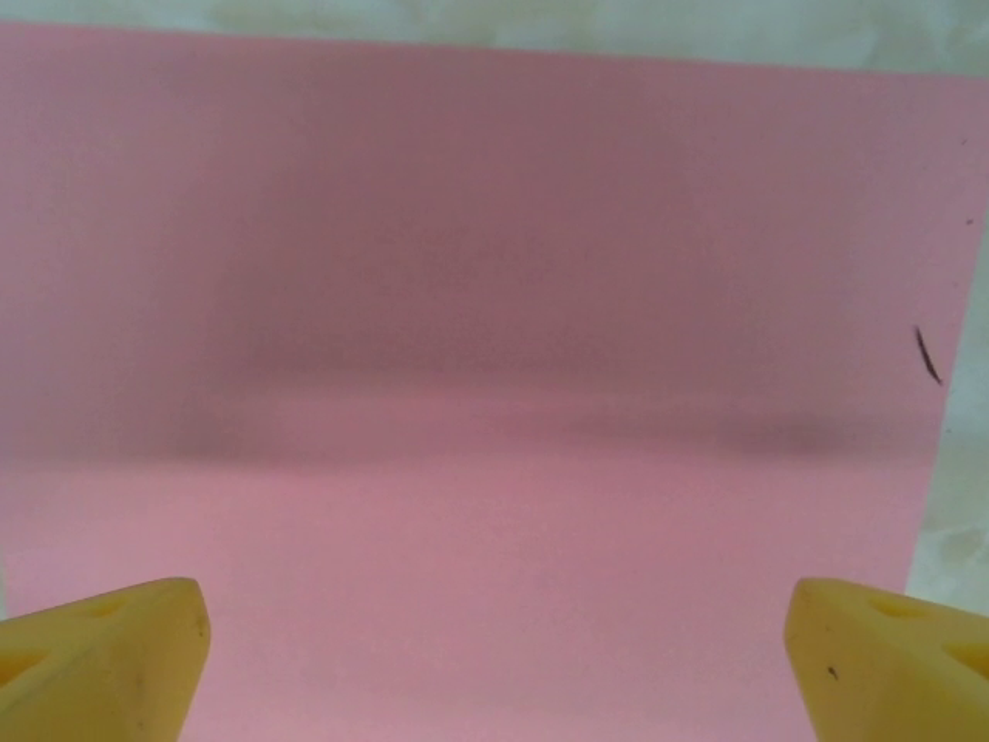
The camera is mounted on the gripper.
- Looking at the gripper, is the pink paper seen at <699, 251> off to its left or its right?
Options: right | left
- right
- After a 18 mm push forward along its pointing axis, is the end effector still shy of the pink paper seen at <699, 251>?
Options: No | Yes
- Yes
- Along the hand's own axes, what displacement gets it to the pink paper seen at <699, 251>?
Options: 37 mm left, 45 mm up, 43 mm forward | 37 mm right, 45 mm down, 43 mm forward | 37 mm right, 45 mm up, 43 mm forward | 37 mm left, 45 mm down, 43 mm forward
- 37 mm right, 45 mm up, 43 mm forward
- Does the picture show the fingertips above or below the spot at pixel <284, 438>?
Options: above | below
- below
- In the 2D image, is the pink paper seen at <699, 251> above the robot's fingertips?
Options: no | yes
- yes
